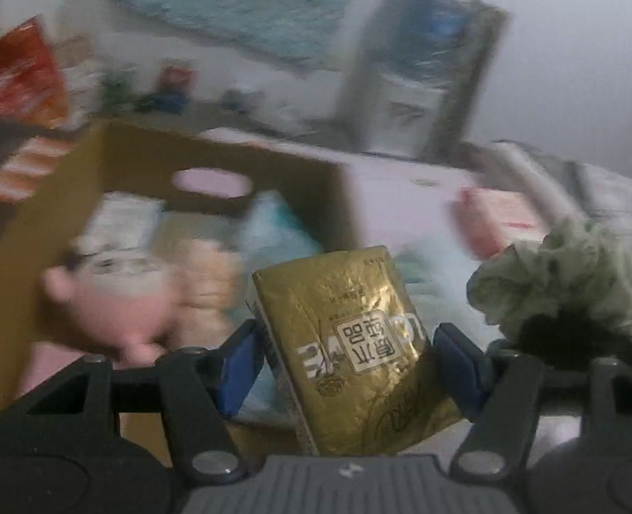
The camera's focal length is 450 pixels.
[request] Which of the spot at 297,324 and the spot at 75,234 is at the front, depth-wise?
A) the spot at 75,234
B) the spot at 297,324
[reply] B)
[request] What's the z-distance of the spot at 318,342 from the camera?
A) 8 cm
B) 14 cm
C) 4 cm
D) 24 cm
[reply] B)
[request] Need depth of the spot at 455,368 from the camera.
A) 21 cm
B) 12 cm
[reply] B)
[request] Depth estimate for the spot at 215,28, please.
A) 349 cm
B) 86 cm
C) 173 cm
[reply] C)
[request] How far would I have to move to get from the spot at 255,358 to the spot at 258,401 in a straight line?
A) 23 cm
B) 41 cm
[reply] A)
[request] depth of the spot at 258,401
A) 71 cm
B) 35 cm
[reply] B)
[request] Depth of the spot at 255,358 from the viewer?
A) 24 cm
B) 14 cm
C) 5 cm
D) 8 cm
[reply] B)
